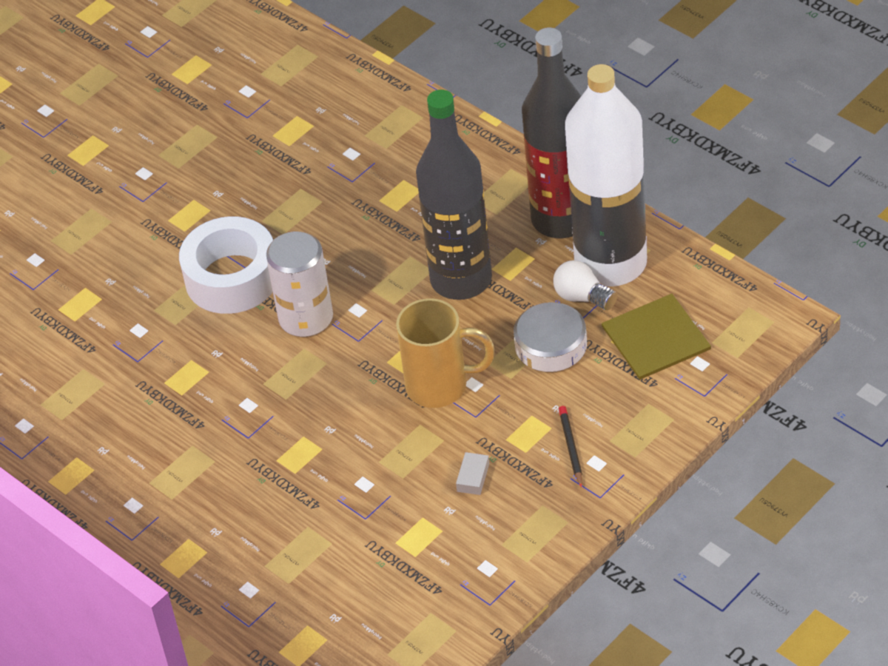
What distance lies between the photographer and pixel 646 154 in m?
4.32

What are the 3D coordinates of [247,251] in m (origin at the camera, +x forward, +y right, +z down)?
(3.288, -0.242, -0.101)

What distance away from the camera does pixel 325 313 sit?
318.7cm

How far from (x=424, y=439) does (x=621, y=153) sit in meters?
0.40

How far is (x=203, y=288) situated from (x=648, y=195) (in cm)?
122.0

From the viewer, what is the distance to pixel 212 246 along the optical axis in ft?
10.75

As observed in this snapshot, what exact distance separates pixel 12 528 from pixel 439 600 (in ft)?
2.15

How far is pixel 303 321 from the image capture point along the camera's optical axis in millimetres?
3177

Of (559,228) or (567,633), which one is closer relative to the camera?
(559,228)

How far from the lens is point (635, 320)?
3169mm

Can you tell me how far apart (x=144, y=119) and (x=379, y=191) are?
34.5cm

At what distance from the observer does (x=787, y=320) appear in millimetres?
3157

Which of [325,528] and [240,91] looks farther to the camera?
[240,91]

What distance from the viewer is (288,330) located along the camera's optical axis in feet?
10.50

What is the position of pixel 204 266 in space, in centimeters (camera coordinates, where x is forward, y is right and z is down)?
(328.3, -29.4, -8.2)

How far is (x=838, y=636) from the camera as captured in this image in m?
3.68

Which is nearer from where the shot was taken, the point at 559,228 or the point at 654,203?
the point at 559,228
